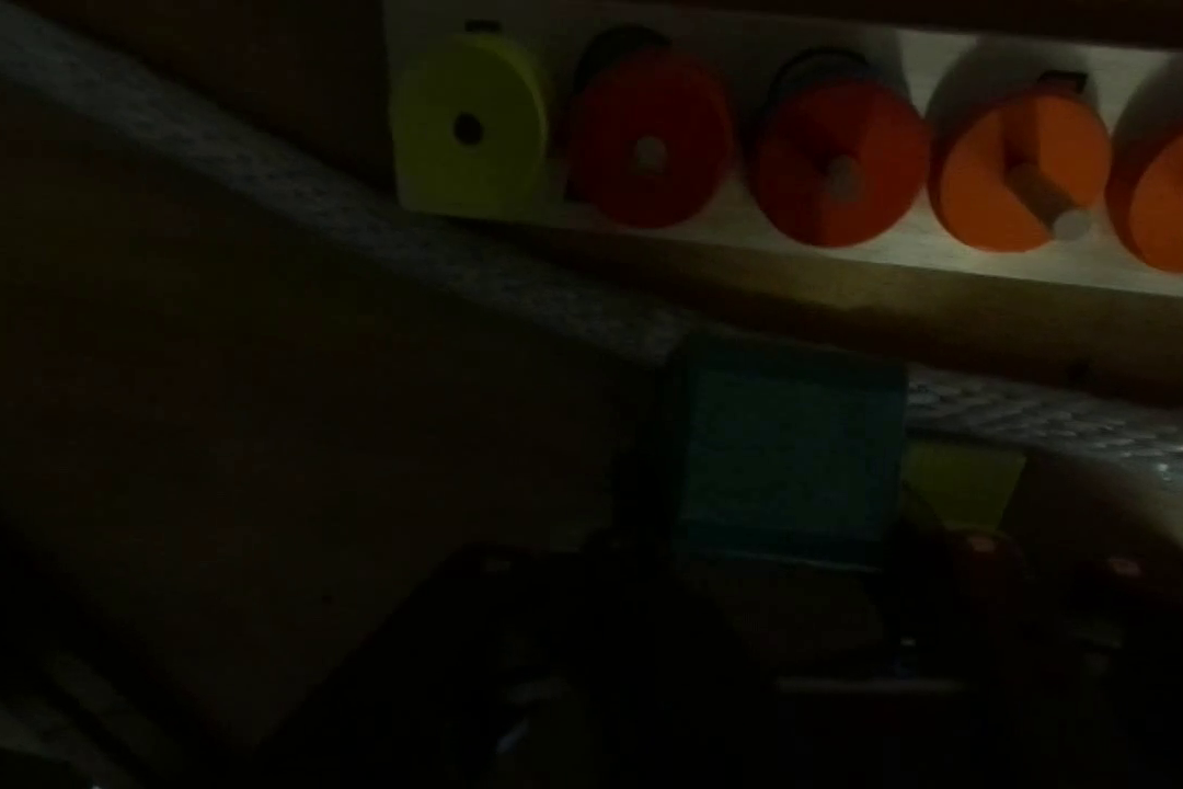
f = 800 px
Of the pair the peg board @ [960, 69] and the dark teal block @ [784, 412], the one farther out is the peg board.
